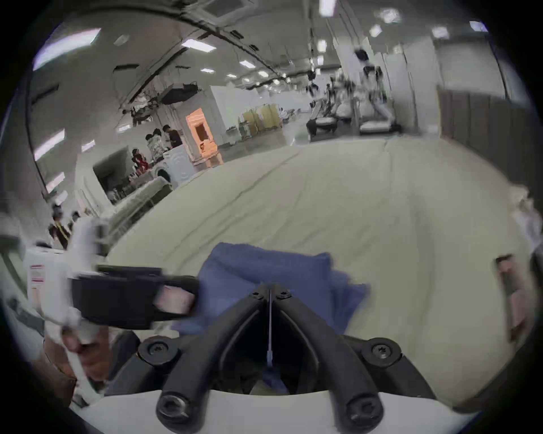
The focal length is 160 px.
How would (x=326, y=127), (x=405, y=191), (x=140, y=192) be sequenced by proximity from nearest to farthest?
(x=405, y=191) → (x=140, y=192) → (x=326, y=127)

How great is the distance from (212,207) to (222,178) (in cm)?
33.1

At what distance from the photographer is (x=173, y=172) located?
236.9cm

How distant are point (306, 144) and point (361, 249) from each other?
0.858m

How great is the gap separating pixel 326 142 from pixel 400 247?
849 millimetres

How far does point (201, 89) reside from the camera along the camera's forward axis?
5.115 m

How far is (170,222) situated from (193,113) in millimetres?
7899

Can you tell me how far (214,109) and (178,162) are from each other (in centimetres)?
497.2

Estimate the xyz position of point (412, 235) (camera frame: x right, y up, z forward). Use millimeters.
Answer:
(247, -32, 208)

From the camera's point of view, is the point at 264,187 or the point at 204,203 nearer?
the point at 264,187

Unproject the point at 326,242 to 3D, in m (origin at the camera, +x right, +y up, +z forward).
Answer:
(0.096, -0.044, 0.270)

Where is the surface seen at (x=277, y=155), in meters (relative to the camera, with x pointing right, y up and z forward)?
(0.036, 0.358, 0.880)

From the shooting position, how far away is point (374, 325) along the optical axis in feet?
0.457

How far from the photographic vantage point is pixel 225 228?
40.4 centimetres

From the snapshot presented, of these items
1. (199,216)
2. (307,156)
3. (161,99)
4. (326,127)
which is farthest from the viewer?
(161,99)

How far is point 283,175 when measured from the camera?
58.2cm

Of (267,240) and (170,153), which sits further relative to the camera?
(170,153)

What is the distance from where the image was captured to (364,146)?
647 millimetres

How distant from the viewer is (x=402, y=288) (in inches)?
6.21

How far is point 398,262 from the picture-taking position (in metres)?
0.188

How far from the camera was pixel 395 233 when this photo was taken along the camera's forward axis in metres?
0.229

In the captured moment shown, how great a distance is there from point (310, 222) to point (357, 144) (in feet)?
2.121

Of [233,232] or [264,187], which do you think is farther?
[264,187]
